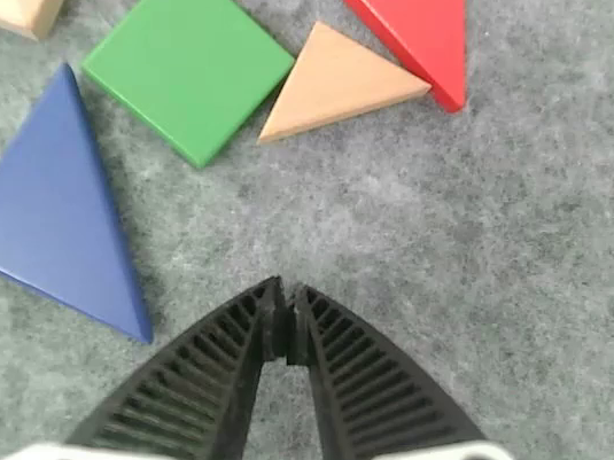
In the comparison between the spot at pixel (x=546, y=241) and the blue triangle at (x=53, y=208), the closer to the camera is the blue triangle at (x=53, y=208).
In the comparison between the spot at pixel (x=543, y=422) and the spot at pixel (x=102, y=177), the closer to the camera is the spot at pixel (x=102, y=177).
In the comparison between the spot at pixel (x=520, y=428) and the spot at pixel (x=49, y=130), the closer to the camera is the spot at pixel (x=49, y=130).
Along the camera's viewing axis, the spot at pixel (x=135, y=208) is 0.129 m out.
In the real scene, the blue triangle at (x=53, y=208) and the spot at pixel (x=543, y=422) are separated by 0.138 m, point to point.
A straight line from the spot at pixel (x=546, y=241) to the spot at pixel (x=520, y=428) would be 0.052 m long.
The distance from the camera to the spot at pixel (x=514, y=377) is 0.143 m.
